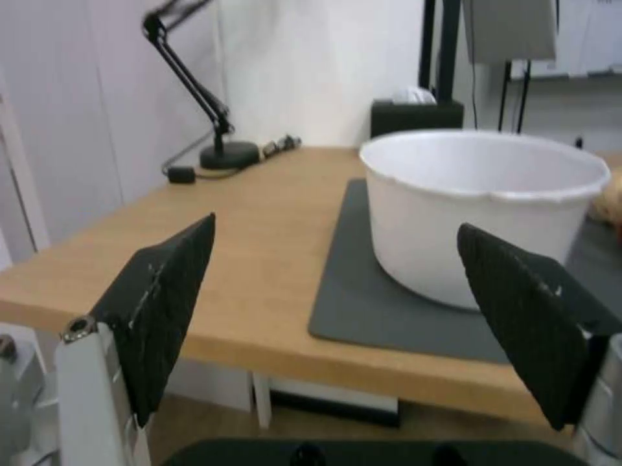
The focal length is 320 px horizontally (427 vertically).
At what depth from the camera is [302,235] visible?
44.5cm

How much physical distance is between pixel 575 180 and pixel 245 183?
20.44 inches

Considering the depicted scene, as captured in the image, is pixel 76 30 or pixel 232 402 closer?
pixel 76 30

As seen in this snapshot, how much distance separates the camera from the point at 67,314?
1.126ft

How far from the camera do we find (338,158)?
0.784m

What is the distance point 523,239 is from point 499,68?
2867 mm

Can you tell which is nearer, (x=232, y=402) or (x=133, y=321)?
(x=133, y=321)

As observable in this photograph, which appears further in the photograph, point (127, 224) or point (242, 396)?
point (242, 396)

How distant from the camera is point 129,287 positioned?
0.085 metres

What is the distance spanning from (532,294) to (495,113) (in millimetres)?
3104

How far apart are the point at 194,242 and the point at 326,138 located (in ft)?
2.636

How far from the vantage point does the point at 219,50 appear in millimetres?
857

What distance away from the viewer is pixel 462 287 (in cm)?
28.0

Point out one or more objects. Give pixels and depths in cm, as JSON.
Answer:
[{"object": "white bowl", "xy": [483, 207], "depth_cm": 24.4}]

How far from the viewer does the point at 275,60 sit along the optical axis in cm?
85.6

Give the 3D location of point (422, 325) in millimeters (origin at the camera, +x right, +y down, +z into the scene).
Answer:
(102, 63, 286)

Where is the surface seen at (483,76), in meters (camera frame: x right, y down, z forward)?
(1.440, -0.980, 2.606)

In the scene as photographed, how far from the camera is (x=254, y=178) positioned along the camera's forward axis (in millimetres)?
666
